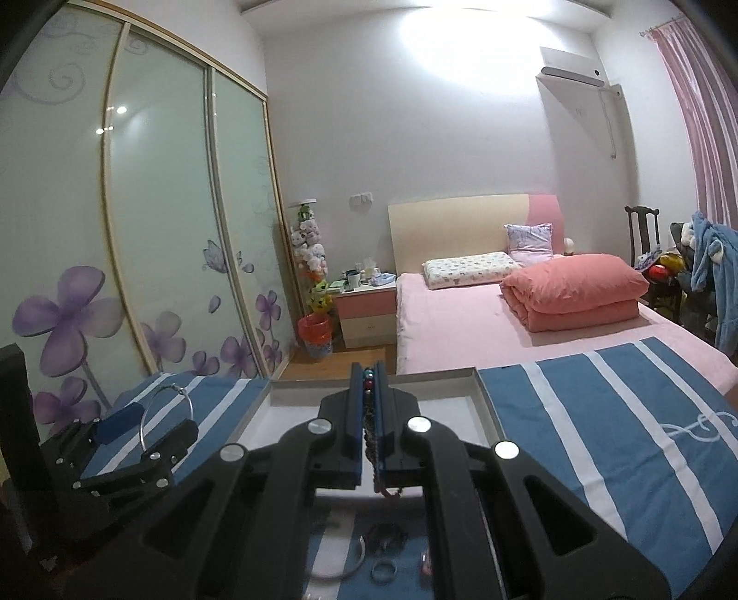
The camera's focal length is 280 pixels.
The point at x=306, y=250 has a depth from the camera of 2.10 meters.
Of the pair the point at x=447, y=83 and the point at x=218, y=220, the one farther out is the point at x=447, y=83.
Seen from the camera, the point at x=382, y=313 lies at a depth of 2.04 meters.
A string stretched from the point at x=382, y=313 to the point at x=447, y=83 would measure 1.98 meters.
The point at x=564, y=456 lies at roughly 0.22 meters from the camera.
